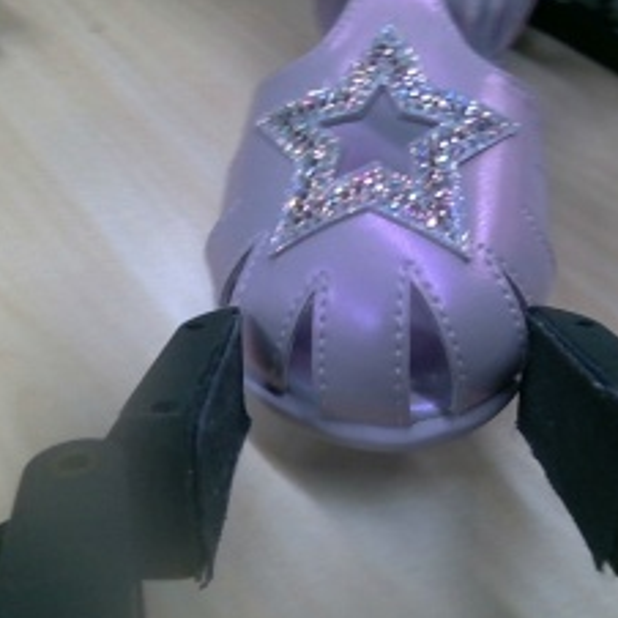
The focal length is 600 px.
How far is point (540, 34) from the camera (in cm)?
19.6
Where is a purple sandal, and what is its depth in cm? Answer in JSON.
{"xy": [381, 255], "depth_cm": 8.5}
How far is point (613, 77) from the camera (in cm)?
18.4
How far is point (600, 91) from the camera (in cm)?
18.1
